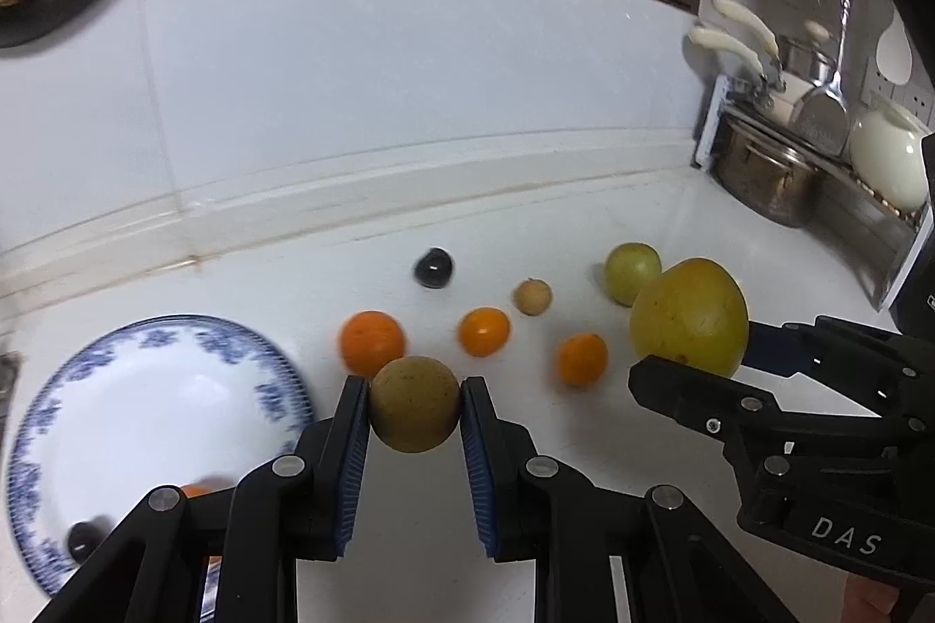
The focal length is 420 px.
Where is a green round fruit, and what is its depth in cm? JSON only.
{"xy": [631, 273], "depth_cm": 28.2}
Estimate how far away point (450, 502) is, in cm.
19.0
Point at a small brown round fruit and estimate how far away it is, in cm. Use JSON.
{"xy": [414, 413], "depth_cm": 10.7}
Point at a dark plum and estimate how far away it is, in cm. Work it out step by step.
Pixel: (435, 267)
Edges: (420, 285), (449, 255)
Size in pixels = √((449 − 420)² + (285 − 255)²) = 42 px
Real size ≈ 3.1 cm
Depth = focal length × real size / size in pixels = 420 × 3.1 / 42 = 31.0 cm
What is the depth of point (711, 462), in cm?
19.3
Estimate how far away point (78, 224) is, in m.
0.279
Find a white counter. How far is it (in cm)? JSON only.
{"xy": [442, 603], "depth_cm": 14.8}
